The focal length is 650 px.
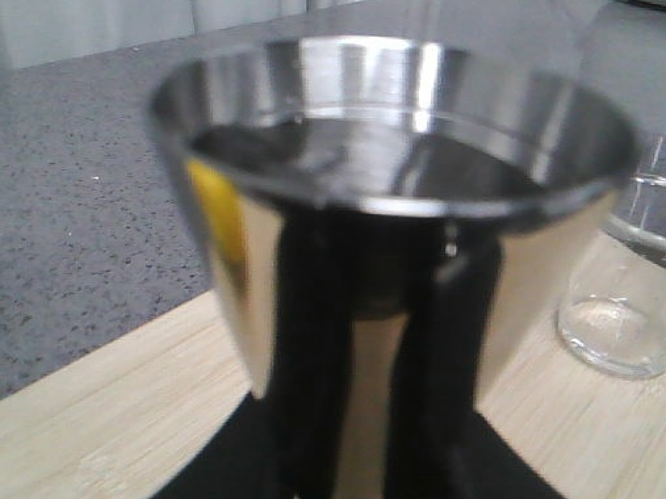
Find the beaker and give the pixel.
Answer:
(645, 279)

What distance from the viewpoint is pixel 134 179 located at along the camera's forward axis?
36.5 centimetres

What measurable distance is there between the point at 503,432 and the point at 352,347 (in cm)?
16.9

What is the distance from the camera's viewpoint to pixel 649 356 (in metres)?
0.250

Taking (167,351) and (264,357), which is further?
(167,351)

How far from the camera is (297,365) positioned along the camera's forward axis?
0.220 ft

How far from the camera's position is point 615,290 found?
0.925 ft

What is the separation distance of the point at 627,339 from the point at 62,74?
1.396 ft

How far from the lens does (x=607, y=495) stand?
199 mm

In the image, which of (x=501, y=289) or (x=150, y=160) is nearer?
(x=501, y=289)

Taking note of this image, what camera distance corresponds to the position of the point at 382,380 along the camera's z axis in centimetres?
6.6

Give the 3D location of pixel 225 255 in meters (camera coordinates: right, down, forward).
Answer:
(-0.011, 0.001, 0.064)

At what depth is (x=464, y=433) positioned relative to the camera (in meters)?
0.078

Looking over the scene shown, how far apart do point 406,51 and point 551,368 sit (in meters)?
0.171

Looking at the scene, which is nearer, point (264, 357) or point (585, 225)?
point (264, 357)

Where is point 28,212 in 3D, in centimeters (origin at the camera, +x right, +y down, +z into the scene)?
(-15.1, -1.9, 32.9)

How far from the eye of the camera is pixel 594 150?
10.0cm

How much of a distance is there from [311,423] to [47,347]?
209 mm
